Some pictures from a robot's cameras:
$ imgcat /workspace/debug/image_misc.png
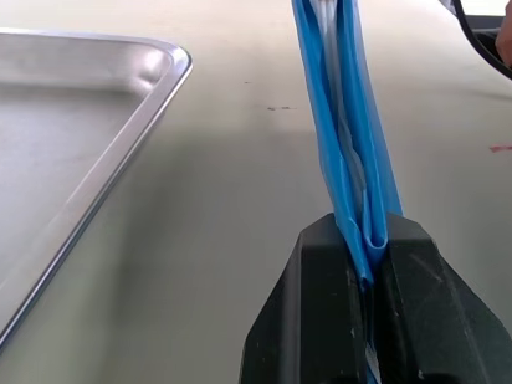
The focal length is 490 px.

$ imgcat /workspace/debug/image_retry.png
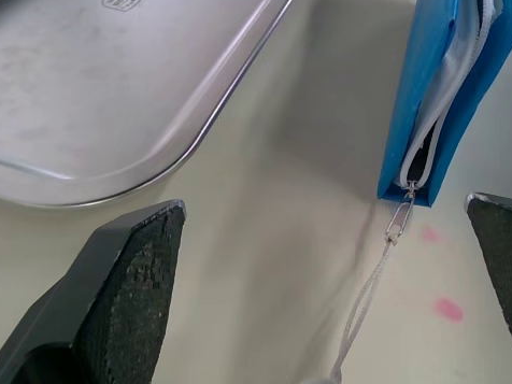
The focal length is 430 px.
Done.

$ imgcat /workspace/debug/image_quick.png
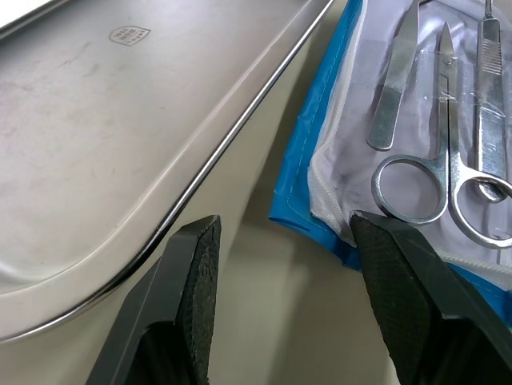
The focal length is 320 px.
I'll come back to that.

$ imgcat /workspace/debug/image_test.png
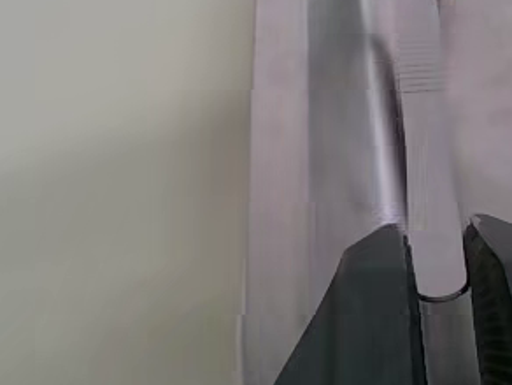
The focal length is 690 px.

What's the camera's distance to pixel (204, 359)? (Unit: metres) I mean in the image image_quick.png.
0.073
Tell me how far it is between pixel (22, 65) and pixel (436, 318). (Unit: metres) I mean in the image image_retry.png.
0.239
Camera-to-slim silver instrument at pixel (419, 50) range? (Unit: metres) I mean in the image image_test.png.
0.149
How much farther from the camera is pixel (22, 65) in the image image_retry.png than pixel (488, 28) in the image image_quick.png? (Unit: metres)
0.072
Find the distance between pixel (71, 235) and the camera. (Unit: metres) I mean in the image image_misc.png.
0.184
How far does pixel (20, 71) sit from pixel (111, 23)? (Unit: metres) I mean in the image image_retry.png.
0.060
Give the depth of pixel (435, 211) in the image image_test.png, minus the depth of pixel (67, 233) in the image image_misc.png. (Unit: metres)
-0.070
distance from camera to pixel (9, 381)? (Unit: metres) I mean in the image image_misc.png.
0.148
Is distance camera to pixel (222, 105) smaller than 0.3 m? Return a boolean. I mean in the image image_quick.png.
true
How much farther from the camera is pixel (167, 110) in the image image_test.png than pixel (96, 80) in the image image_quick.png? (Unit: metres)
0.040
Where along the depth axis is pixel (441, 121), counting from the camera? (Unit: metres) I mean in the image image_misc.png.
0.266
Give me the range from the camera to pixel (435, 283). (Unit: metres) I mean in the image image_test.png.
0.098
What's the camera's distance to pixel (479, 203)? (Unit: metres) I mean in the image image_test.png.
0.131
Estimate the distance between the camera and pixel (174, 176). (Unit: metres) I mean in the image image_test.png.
0.181
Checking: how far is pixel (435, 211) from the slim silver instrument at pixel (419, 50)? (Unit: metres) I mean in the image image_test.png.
0.051
